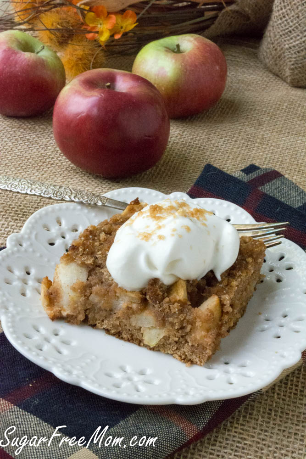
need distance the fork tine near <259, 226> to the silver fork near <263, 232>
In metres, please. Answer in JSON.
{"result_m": 0.004}
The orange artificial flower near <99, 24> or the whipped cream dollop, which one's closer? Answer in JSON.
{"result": "whipped cream dollop"}
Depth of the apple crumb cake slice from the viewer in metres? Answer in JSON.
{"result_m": 0.363}
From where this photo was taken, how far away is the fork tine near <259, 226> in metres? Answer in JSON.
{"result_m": 0.422}
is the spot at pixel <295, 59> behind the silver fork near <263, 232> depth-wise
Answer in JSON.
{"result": true}
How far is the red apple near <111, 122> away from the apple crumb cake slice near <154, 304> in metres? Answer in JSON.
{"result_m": 0.152}
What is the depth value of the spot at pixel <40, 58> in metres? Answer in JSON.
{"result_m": 0.554}
